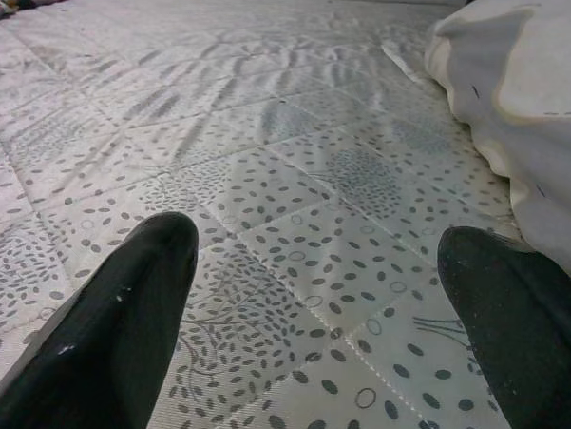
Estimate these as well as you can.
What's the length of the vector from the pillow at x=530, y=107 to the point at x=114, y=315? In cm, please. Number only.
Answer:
32.4
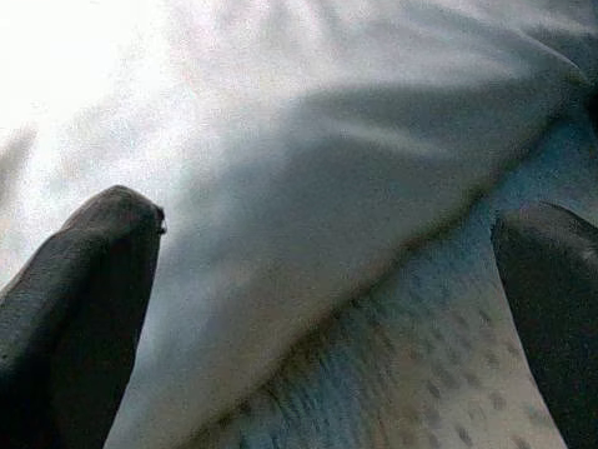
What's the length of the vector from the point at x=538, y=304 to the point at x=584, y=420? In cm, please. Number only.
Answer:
1.9
